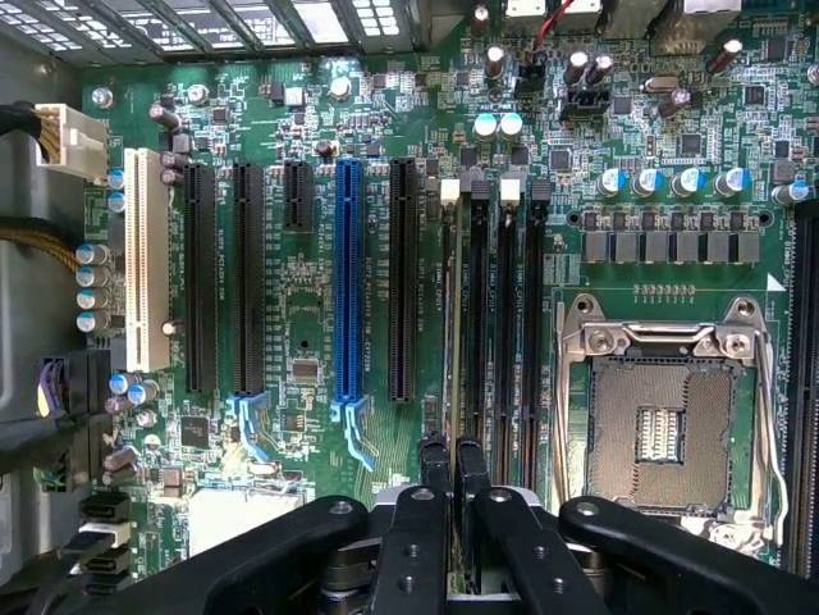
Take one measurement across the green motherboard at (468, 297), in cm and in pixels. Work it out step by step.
Actual span: about 23.5 cm
Endpoints: (169, 307), (788, 288)
Apparent span = sqrt((788 - 169)^2 + (307 - 288)^2) = 619 px
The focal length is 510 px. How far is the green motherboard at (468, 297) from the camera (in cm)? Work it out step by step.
Depth = focal length * actual span / apparent span = 510 * 23.5 / 619 = 19.4 cm
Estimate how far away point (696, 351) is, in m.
0.181
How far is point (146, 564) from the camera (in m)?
0.214
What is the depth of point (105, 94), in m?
0.204
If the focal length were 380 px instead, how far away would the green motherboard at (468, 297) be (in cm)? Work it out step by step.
Depth = focal length * actual span / apparent span = 380 * 23.5 / 619 = 14.4 cm
